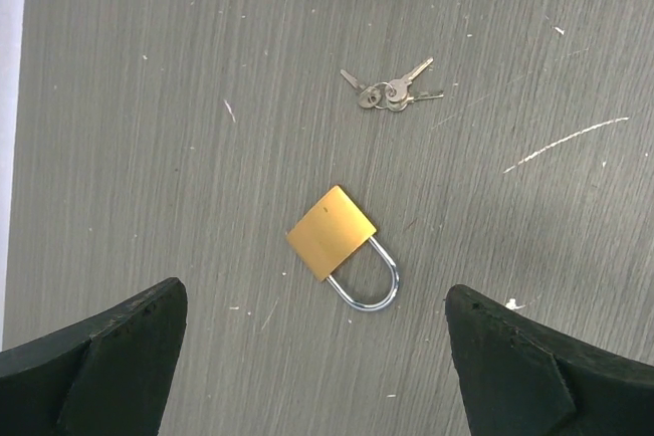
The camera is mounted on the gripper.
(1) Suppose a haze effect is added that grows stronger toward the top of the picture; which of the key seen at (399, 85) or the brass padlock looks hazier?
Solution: the key
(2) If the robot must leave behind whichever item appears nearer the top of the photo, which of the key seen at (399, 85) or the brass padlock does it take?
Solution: the brass padlock
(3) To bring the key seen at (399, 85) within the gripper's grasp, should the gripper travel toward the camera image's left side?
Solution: no
